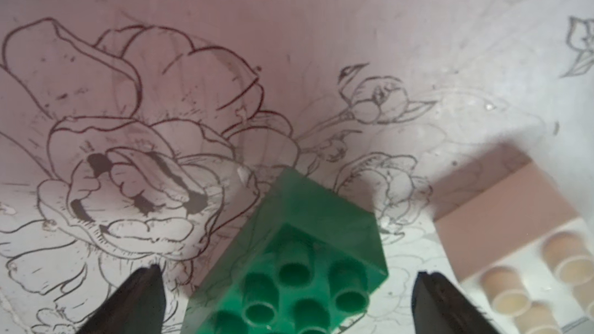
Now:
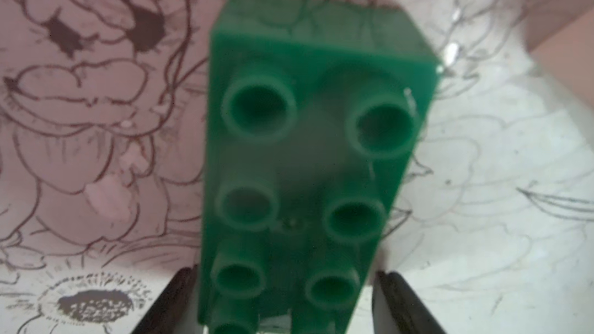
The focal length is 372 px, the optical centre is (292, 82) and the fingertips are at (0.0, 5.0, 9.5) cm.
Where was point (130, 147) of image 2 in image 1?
[177, 267]
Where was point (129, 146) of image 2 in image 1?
[176, 266]
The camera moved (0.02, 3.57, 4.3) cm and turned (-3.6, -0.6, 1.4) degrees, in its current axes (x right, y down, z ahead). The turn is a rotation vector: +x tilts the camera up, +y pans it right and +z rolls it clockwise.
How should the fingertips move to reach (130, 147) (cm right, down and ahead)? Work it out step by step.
Same point in image 1: (177, 267)
Lens distortion: small, but non-square pixels can throw off triangulation
Depth by eye ≈ 8.1 cm
Right of the camera = (x − centre x) × depth ÷ focal length = (130 − 292) × 8.1 ÷ 372 = -3.5 cm
Down from the camera = (y − centre y) × depth ÷ focal length = (147 − 82) × 8.1 ÷ 372 = 1.4 cm
Offset = (right, down, depth) − fingertips = (-3.5, 1.4, 8.1) − (0.0, 5.0, 9.5) = (-3.5, -3.6, -1.4) cm
Between the fingers? no
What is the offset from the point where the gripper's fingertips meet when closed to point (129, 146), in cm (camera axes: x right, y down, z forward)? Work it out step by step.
Same point in image 1: (176, 266)
Lens distortion: small, but non-square pixels can throw off triangulation
Depth by eye ≈ 8.0 cm
Right of the camera = (x − centre x) × depth ÷ focal length = (129 − 292) × 8.0 ÷ 372 = -3.5 cm
Down from the camera = (y − centre y) × depth ÷ focal length = (146 − 82) × 8.0 ÷ 372 = 1.4 cm
Offset = (right, down, depth) − fingertips = (-3.5, 1.4, 8.0) − (0.0, 5.0, 9.5) = (-3.5, -3.6, -1.5) cm
Between the fingers? no
